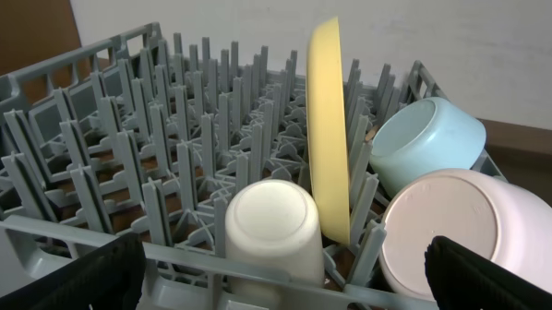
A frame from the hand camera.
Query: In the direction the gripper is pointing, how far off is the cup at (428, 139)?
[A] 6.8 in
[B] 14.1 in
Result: [A]
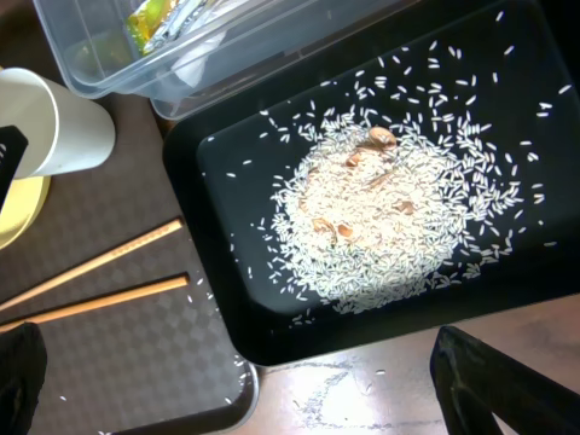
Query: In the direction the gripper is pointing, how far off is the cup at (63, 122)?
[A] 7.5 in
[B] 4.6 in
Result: [A]
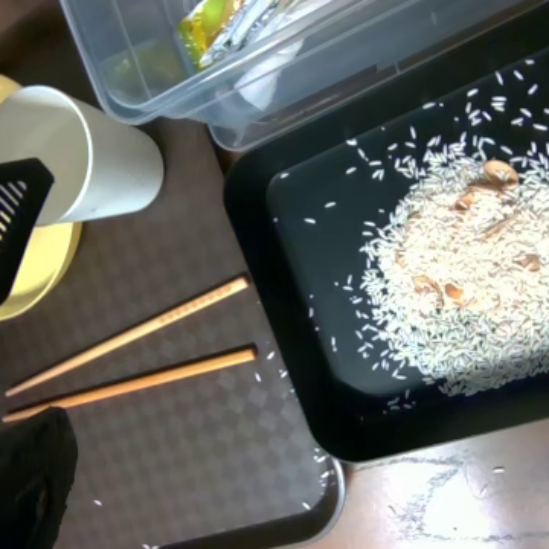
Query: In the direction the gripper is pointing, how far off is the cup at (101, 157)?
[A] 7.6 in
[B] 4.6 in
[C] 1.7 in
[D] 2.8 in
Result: [A]
